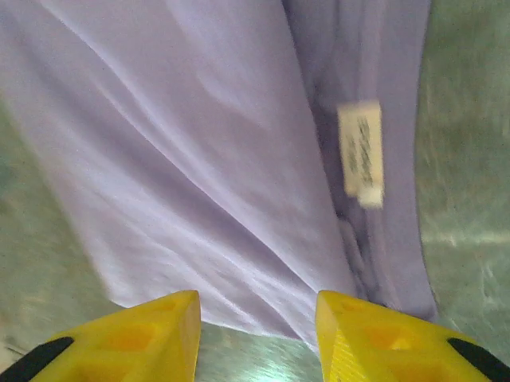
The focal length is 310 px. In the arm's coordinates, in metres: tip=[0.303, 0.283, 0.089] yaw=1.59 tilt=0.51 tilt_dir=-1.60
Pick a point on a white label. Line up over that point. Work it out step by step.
White label: at (360, 155)
Spot straight below the gripper: (313, 231)
Error right in the image ≈ 0.010 m
Error up in the image ≈ 0.028 m
Image right, in the arm's axes = (cos(yaw), sin(yaw)) = (cos(1.59), sin(1.59)) = (-0.019, 1.000)
Image up, in the arm's axes = (-sin(yaw), cos(yaw)) = (-1.000, -0.019)
Move = error right × image right + error up × image up = 0.010 × (-0.019, 1.000) + 0.028 × (-1.000, -0.019) = (-0.028, 0.009) m
Goal = tip + move = (0.303, 0.283) + (-0.028, 0.009) = (0.275, 0.292) m
Distance to move = √((-0.028)² + 0.009²) = 0.029 m
Lined up to begin with (within 0.02 m)? 0.029 ≥ 0.02, so no
